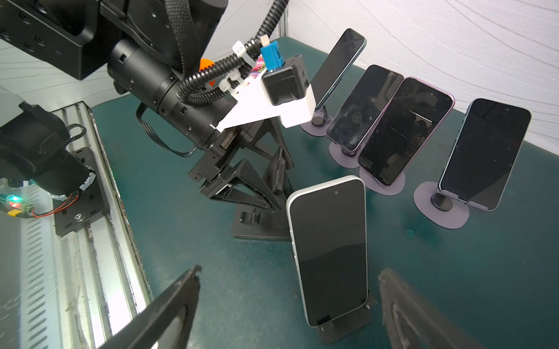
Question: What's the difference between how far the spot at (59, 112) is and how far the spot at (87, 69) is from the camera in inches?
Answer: 14.3in

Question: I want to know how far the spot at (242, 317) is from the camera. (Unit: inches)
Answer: 9.8in

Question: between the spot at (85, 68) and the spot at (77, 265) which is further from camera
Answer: The spot at (77, 265)

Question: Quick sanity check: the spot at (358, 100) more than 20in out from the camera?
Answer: Nope

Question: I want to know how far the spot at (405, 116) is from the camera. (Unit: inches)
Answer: 11.1in

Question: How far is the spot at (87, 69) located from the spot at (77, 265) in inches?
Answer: 11.3in

